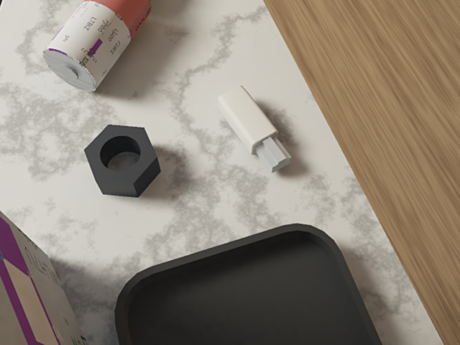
lens-to-plug near (253, 128) distance: 26.3 cm
range to the nut near (116, 146): 26.4 cm
3D dist the battery near (94, 40) to pixel (274, 283): 15.6 cm
